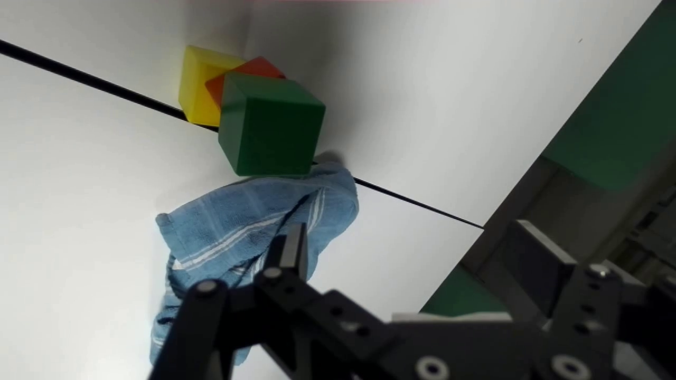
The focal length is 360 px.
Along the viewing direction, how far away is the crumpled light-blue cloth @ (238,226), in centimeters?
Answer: 39 centimeters
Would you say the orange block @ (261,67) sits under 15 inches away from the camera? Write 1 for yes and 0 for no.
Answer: 1
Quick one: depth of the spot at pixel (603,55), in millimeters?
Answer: 595 millimeters
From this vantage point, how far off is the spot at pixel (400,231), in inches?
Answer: 23 inches
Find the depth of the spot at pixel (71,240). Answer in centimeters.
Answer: 35 centimeters
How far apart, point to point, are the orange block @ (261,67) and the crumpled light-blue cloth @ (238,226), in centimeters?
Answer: 19 centimeters
